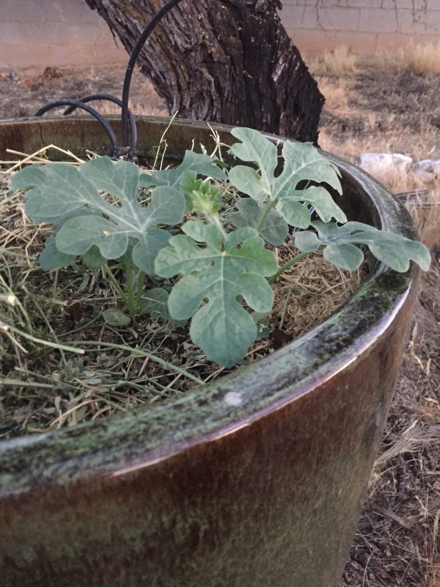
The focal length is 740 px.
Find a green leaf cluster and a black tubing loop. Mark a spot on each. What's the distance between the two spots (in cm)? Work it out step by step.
Green leaf cluster: pixel (204, 234), depth ≈ 58.5 cm
Black tubing loop: pixel (90, 111), depth ≈ 88.3 cm
Offset in the image plane ≈ 22.4 cm
Depth offset = 88.3 − 58.5 = 29.8 cm
Straight-line distance = √(offset in the image plane² + depth offset²) = √(22.4² + 29.8²) = 37.3 cm
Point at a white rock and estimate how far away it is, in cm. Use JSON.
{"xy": [385, 162], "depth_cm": 241.7}
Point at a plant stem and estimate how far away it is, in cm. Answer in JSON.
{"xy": [129, 291], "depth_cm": 64.8}
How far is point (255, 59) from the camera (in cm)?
125.0
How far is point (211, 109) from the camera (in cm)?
128.0
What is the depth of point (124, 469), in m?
0.48
